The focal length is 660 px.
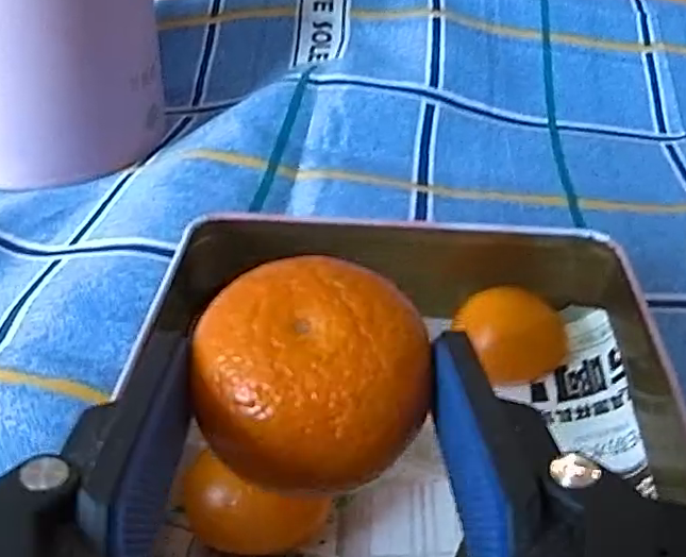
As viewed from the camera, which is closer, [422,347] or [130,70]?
[422,347]

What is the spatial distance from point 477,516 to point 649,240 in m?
0.24

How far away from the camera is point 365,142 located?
34.5 cm

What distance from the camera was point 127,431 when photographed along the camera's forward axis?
3.47 inches

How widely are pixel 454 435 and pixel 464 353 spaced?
0.052ft

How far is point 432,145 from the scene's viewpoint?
0.35 m

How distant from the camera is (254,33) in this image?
1.354 ft

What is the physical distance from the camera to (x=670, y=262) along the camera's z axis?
275 millimetres

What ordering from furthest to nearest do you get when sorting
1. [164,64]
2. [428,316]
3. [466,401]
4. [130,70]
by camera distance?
1. [164,64]
2. [130,70]
3. [428,316]
4. [466,401]

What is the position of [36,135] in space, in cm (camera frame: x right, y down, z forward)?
(-15.6, -6.9, 29.9)

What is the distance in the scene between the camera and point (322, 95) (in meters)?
0.36

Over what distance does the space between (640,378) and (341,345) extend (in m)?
0.12

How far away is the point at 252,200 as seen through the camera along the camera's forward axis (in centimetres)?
30.1

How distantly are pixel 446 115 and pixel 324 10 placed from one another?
4.82 inches

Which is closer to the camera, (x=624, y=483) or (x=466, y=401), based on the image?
(x=624, y=483)

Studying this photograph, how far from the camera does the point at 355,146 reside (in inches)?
13.53

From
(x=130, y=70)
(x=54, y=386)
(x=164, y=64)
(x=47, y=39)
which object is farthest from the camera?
(x=164, y=64)

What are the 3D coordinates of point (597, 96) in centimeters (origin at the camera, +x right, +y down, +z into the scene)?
(16.6, -11.3, 38.6)

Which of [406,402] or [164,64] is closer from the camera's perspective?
[406,402]

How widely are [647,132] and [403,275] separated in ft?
0.77

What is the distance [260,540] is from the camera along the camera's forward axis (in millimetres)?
155

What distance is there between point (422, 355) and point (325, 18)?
1.151ft

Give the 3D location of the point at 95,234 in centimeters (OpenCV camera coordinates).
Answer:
(-11.2, -1.8, 27.9)
